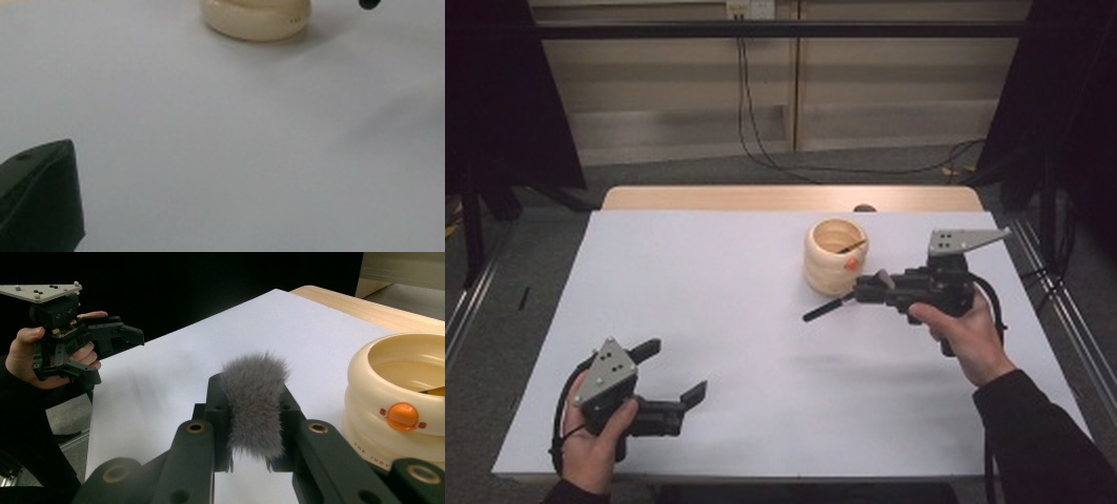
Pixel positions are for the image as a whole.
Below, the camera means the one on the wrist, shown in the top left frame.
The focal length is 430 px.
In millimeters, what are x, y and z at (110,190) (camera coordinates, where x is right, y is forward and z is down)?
(-59, 227, 34)

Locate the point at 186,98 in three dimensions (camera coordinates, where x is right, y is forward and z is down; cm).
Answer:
(-2.5, 29.8, -1.9)

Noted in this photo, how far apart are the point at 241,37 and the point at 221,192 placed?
17.7cm

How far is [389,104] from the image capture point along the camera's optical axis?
0.304 m

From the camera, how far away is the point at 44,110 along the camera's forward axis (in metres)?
0.279

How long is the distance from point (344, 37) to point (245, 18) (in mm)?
101

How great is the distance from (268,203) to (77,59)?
0.649 feet

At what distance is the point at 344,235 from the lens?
20.9cm

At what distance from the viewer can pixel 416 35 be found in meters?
0.399

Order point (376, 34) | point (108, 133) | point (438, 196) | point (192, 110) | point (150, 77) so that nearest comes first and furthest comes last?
1. point (438, 196)
2. point (108, 133)
3. point (192, 110)
4. point (150, 77)
5. point (376, 34)

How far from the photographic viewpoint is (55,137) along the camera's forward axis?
25.9cm

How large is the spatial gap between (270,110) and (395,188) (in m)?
0.097

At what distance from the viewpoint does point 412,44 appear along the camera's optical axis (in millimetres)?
386

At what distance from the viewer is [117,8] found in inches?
16.30

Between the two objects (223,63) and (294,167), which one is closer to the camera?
(294,167)

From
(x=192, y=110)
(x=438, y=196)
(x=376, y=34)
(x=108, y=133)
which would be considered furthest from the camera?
(x=376, y=34)

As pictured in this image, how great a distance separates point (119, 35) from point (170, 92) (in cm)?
9.8

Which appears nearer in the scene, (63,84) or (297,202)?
(297,202)

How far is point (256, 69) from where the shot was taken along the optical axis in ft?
1.101

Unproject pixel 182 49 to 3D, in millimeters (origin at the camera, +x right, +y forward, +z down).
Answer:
(-33, 355, -63)

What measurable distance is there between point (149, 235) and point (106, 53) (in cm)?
18.5

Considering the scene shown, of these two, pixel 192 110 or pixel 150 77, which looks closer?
pixel 192 110

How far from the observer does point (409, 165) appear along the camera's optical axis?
25.3cm
